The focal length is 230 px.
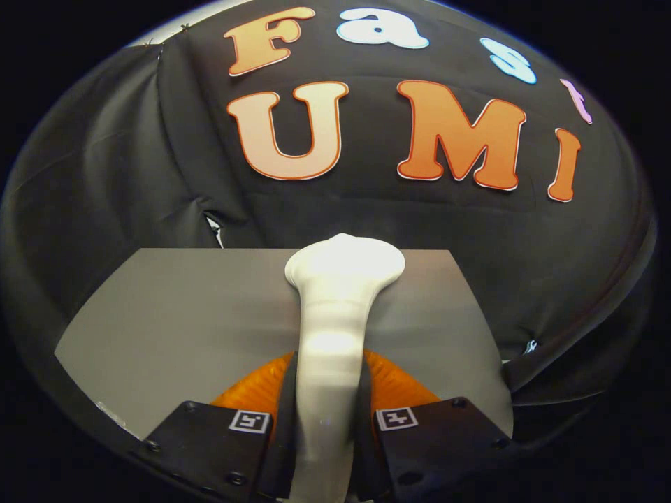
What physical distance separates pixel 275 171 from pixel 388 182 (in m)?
0.342

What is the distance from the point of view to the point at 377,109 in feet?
1.582

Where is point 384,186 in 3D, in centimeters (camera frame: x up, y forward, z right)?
(21.1, 61.6, 14.1)

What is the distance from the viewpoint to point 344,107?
0.491 metres

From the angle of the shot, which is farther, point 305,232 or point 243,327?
point 305,232

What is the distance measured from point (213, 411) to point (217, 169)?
2.741 feet

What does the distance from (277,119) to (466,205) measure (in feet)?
2.024

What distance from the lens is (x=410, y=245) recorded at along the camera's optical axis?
27.84 inches

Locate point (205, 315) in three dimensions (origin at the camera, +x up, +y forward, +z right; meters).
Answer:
(-0.076, 0.203, -0.135)

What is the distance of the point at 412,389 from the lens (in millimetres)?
84

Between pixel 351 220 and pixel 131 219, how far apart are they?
29.17 inches

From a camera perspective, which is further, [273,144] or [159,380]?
[273,144]

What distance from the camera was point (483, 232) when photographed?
61.8 centimetres

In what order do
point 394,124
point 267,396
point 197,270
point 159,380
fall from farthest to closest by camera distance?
point 394,124 > point 197,270 > point 159,380 > point 267,396

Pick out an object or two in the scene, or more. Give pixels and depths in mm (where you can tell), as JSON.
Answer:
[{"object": "garment steamer", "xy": [335, 328]}, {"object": "grey counter", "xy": [170, 314], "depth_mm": 200}]

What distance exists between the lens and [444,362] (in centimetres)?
14.8

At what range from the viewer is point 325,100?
483 millimetres

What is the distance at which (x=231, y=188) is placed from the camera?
2.455ft
